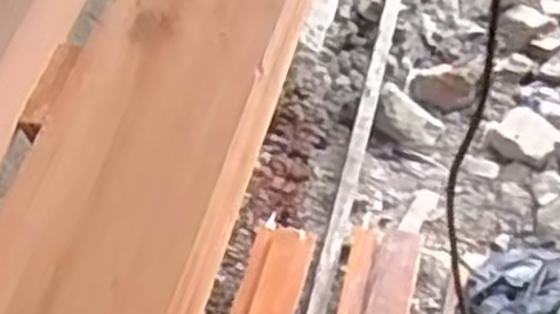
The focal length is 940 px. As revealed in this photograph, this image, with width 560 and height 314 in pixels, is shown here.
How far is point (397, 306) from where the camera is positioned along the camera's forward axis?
1.283 metres

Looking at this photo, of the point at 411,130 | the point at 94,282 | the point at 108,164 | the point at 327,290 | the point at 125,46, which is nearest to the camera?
the point at 94,282

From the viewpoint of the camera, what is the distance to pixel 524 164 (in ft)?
4.970

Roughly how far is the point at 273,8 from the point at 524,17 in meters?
1.272

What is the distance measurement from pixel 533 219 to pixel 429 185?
0.172 metres

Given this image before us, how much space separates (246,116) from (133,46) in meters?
0.089

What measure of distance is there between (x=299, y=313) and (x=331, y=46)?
1.746 ft

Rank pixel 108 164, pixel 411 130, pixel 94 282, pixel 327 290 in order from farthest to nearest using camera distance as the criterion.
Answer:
pixel 411 130
pixel 327 290
pixel 108 164
pixel 94 282

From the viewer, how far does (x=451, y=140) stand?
1.573 m

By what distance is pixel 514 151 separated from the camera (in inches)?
59.90

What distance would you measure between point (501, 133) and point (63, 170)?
3.803 feet

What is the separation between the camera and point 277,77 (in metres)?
0.520

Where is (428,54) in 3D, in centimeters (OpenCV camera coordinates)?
(26.5, -18.3, 167.4)

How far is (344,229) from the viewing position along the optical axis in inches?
55.86

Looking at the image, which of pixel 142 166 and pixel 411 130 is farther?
pixel 411 130

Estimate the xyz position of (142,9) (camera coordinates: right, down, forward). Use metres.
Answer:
(-0.082, -0.087, 0.554)

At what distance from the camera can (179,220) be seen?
0.463 metres

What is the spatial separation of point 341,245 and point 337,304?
0.091 m

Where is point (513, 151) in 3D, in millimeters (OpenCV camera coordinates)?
(380, -9, 1523)

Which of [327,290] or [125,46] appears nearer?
[125,46]

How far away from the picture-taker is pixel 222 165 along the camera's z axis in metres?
0.479

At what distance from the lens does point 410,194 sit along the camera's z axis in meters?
1.507

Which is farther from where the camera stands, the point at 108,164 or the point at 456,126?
the point at 456,126
